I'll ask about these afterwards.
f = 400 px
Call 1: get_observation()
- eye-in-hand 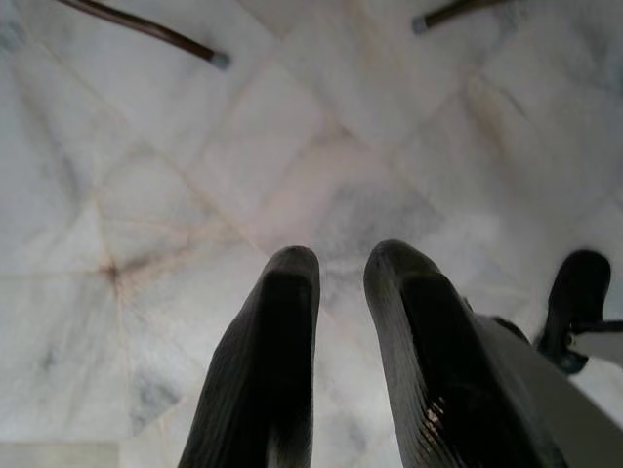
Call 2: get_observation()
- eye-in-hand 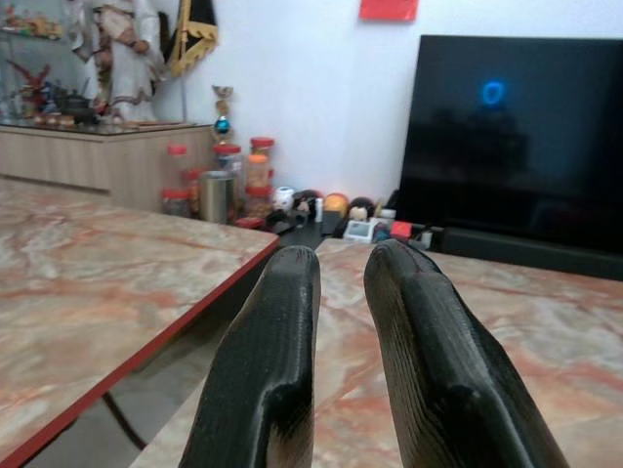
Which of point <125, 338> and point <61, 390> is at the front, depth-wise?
Point <61, 390>
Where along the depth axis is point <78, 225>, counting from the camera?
874 millimetres
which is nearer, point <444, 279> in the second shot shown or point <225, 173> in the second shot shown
Point <444, 279> in the second shot shown
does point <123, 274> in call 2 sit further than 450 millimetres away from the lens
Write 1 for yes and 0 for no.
1
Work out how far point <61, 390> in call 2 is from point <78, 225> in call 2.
569 millimetres
